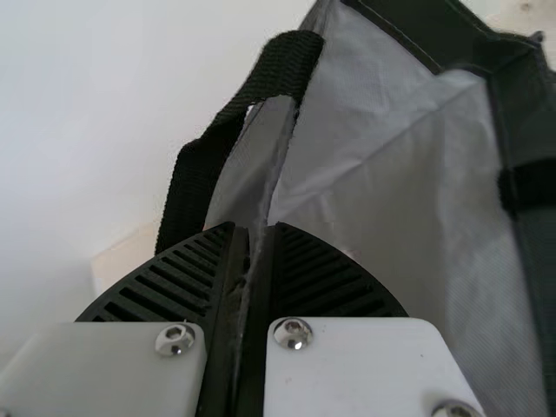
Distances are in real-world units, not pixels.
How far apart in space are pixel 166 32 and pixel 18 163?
240 mm

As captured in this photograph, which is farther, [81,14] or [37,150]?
[37,150]

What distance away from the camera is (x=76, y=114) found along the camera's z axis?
1.292 feet

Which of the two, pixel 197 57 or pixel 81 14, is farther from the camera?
pixel 197 57

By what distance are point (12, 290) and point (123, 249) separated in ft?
0.623

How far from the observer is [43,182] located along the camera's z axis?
0.438 metres

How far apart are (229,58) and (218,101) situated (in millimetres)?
61

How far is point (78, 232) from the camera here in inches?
20.80

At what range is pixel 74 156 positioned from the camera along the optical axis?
1.415 feet

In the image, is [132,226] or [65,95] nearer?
[65,95]

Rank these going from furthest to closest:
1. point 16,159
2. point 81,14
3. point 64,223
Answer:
point 64,223 → point 16,159 → point 81,14

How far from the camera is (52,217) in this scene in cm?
48.5

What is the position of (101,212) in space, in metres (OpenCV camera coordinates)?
(-0.273, 0.014, 0.519)

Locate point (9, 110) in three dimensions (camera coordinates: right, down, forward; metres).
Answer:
(-0.288, -0.099, 0.361)

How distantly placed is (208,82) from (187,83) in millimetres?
28

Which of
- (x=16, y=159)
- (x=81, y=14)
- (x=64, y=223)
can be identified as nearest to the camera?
(x=81, y=14)

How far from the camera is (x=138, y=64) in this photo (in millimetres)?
384

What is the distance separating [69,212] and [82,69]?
0.740 feet

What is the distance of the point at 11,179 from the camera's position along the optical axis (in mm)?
416

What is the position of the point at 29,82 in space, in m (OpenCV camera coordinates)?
(-0.260, -0.125, 0.350)

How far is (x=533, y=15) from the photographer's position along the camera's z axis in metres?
0.562

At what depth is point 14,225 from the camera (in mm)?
466

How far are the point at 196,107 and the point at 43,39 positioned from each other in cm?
18.0
